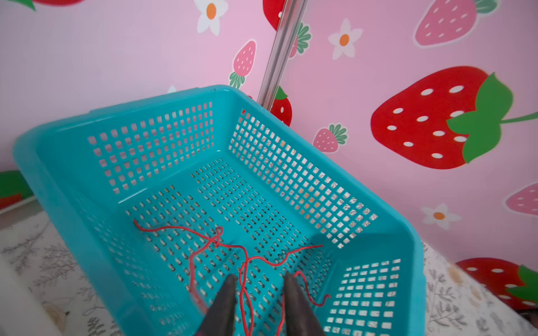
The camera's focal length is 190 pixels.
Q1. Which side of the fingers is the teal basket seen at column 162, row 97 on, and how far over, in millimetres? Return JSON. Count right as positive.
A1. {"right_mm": -123}

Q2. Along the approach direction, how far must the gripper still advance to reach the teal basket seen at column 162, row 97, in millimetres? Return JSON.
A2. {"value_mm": 198}

